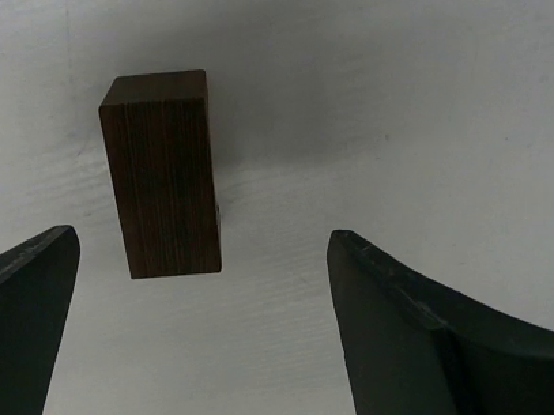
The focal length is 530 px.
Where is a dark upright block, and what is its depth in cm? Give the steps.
Position in the image: (162, 177)
Opposite edges: (150, 73), (169, 275)
Apparent size = sqrt((169 - 150)**2 + (275 - 73)**2) = 203 px
Actual size ~ 6.4 cm
Depth = focal length * actual size / apparent size = 530 * 6.4 / 203 = 16.7 cm
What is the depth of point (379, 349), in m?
0.103
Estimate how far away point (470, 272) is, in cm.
21.0
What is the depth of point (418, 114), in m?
0.179
